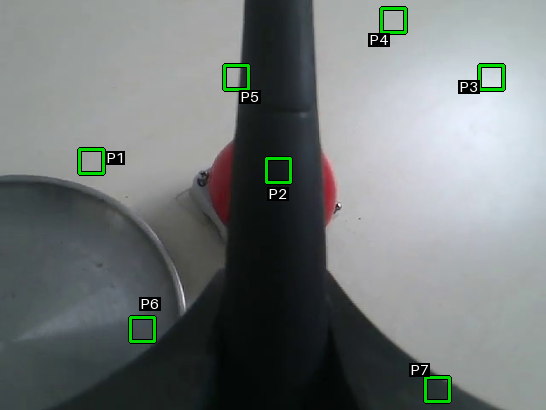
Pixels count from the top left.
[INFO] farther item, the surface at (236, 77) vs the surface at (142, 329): the surface at (236, 77)
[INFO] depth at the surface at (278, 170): 83 millimetres
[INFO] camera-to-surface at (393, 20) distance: 476 millimetres
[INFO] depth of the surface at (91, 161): 307 millimetres
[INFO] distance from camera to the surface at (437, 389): 63 millimetres
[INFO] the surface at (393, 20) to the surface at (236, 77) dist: 213 millimetres
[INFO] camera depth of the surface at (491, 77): 486 millimetres
